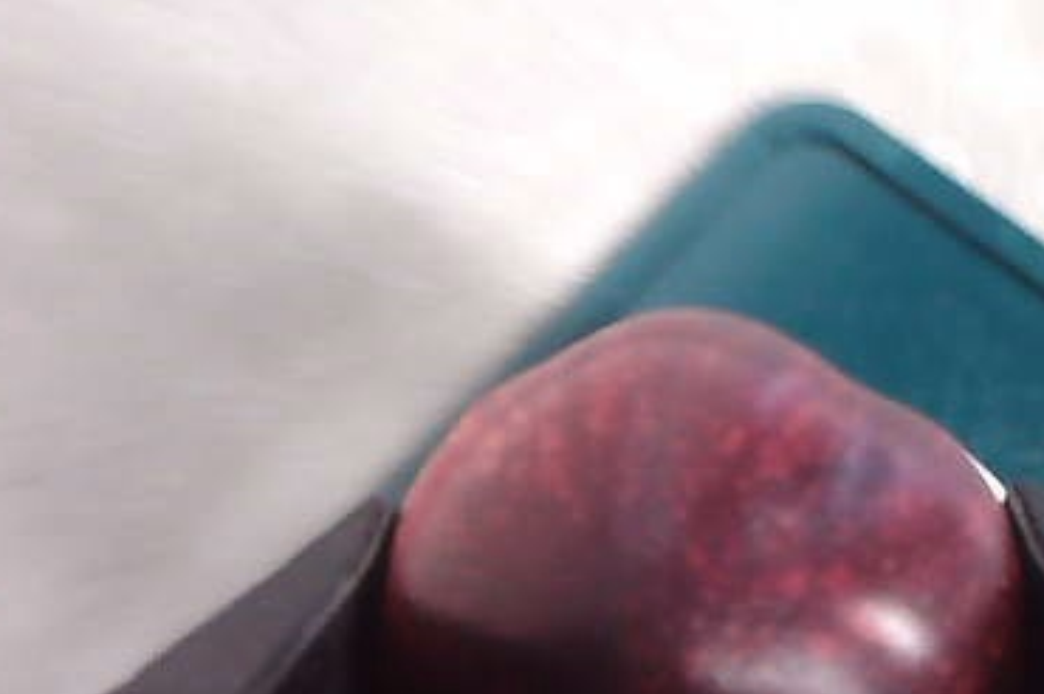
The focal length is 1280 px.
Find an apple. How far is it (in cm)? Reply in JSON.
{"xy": [701, 622], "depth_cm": 9.6}
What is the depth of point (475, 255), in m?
0.369
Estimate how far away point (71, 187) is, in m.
0.376
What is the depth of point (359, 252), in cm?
36.8
